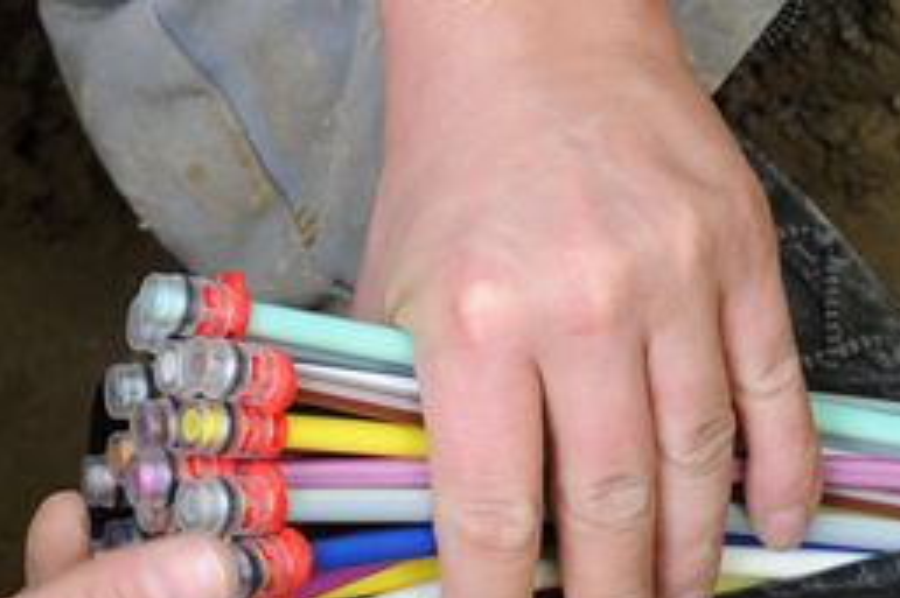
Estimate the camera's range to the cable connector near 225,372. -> It's 80.1 centimetres away.
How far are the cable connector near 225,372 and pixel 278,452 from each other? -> 3.0 centimetres
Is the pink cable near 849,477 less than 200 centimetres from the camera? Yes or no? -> yes
